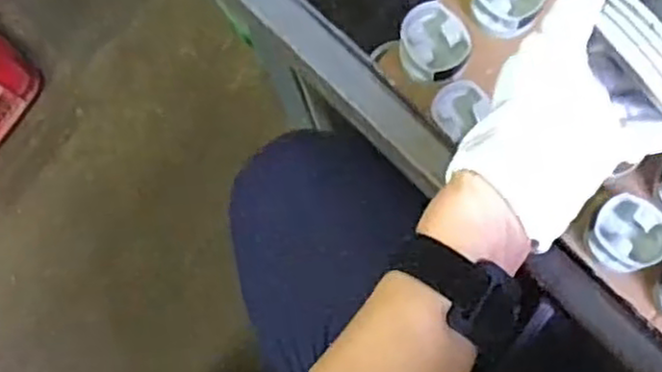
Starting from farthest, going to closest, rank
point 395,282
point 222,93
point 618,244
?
point 222,93 → point 618,244 → point 395,282

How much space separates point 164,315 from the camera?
106.1cm

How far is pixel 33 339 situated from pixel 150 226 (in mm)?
248

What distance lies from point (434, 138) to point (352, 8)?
0.48 m

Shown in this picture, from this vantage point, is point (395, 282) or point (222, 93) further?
point (222, 93)

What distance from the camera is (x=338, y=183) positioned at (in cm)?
48.3

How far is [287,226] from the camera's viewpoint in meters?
0.48

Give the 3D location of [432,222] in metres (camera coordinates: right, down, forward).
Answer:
(0.048, 0.019, 0.335)

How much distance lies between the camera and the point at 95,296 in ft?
3.48

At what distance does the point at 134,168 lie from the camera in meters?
1.08

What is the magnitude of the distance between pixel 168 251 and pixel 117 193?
0.376 ft

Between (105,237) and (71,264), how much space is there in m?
0.07

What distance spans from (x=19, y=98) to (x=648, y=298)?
94.2 cm

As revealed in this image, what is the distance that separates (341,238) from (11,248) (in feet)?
2.47

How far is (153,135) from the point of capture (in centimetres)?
109.3

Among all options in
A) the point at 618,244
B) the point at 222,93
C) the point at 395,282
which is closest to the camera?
the point at 395,282

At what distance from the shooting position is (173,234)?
3.527 feet

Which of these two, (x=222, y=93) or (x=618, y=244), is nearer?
(x=618, y=244)

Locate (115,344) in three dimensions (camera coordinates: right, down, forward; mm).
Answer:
(-329, 245, 1054)

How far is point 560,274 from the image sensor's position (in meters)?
0.36

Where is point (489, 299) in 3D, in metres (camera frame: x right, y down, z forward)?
(0.072, 0.053, 0.322)

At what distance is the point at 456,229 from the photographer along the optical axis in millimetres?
331
